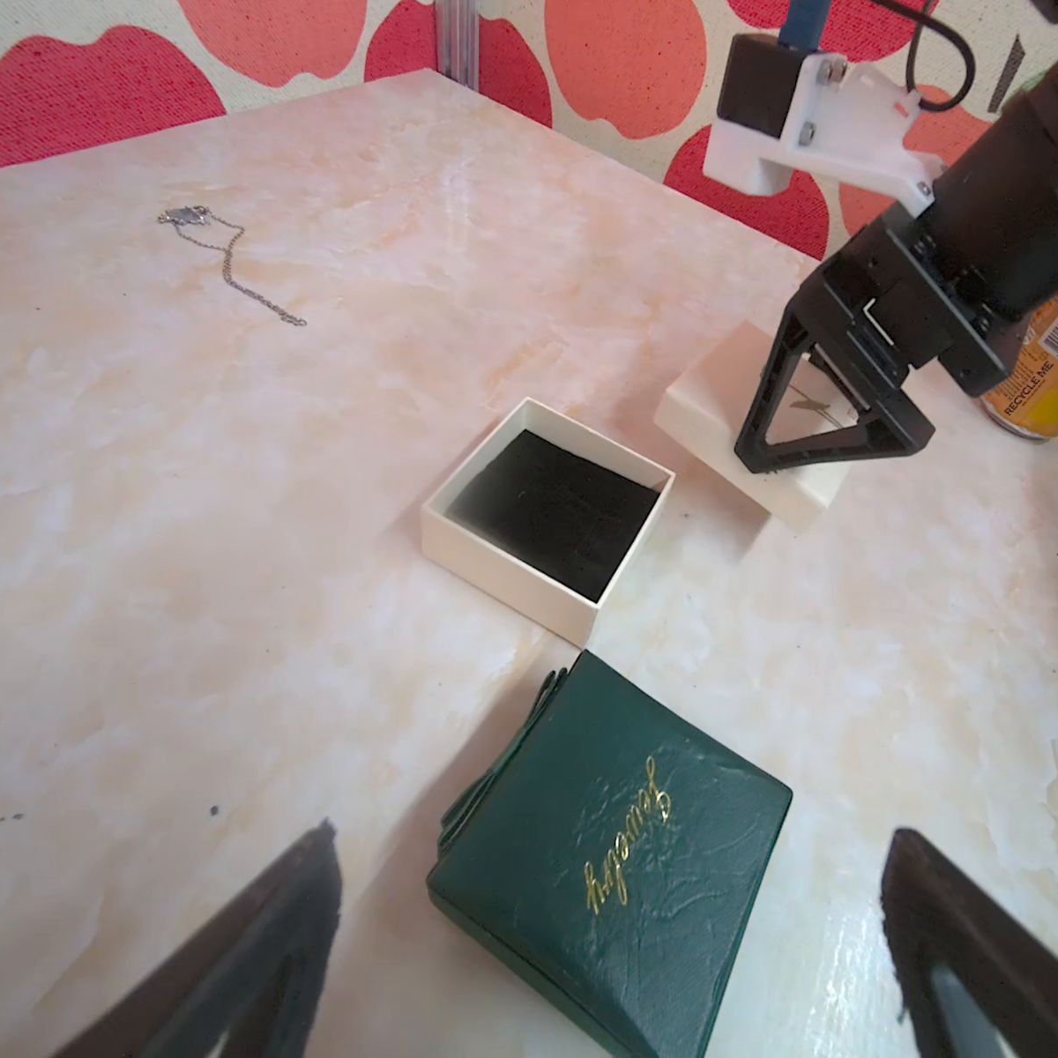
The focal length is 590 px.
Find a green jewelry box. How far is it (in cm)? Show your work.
Position in the image: (605, 846)
Edges: (486, 774), (738, 946)
Apparent size = √((738 - 486)² + (946 - 774)²) = 305 px
Actual size ≈ 8.7 cm
Depth = focal length · actual size / apparent size = 590 · 8.7 / 305 = 16.8 cm
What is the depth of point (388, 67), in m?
0.624
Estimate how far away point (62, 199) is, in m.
0.372
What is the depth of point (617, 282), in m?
0.443
